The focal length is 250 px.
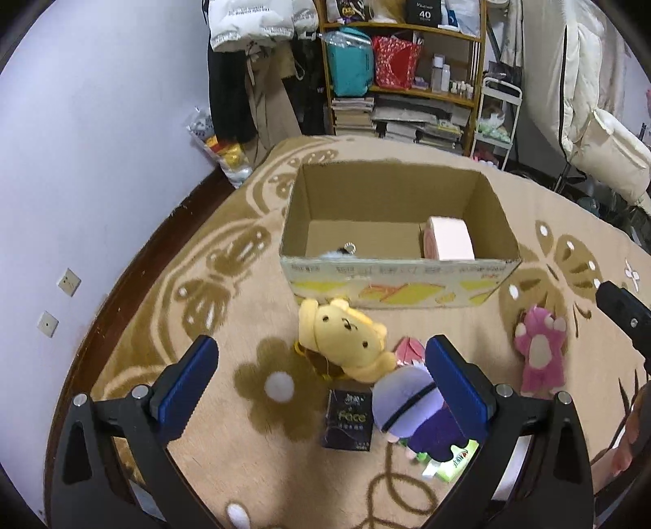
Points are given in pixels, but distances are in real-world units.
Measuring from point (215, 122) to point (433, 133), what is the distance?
3.302ft

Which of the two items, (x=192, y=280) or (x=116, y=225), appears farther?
(x=116, y=225)

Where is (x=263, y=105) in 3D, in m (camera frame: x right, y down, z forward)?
(-0.268, -0.727, 0.955)

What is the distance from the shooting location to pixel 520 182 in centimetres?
43.8

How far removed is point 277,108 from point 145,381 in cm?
113.2

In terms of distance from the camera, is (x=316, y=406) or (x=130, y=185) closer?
(x=316, y=406)

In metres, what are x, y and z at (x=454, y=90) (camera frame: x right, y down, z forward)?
(0.615, -0.812, 0.834)

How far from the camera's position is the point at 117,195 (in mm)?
752

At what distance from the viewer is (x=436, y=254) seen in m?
0.276

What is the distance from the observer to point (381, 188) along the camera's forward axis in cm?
31.5

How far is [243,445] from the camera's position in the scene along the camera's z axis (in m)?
0.211

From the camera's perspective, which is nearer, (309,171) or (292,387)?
(292,387)

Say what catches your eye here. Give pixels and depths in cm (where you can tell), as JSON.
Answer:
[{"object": "pink soft roll", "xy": [450, 243], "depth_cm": 27.1}, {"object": "small fluffy keyring toy", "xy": [339, 254]}, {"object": "cluttered bookshelf", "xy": [398, 72], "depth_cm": 80.1}, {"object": "open cardboard box", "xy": [398, 281], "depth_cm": 23.5}, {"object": "pink plush bear", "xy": [539, 351]}, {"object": "yellow plush dog", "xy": [346, 345], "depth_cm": 23.7}]

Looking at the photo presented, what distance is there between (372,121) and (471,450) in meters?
1.239

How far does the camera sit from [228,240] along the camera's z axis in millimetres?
401

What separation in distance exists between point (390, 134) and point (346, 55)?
443mm

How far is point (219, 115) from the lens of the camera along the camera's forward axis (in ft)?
2.884

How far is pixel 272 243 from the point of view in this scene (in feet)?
1.229
